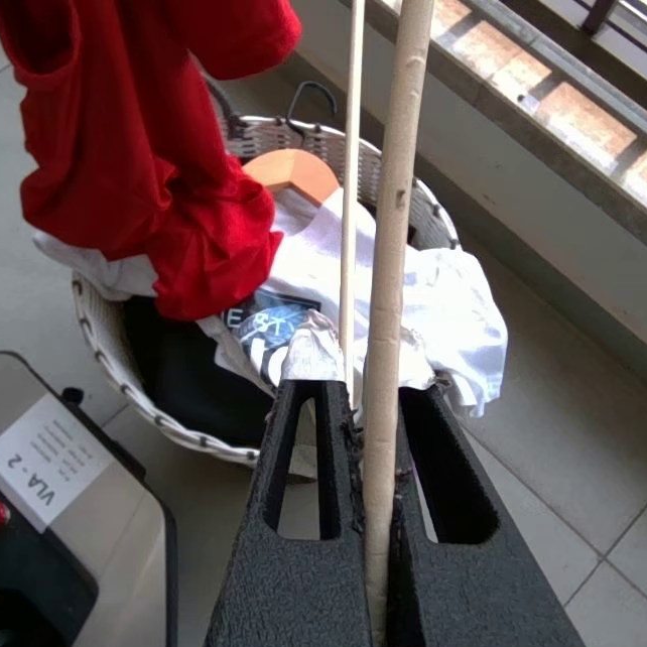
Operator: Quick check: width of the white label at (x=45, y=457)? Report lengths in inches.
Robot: 3.8 in
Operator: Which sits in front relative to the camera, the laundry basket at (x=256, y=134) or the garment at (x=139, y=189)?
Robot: the garment
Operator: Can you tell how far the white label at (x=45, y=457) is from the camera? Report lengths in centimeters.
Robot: 63.2 cm
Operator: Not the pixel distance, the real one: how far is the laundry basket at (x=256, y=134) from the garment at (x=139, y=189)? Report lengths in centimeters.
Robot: 23.0 cm
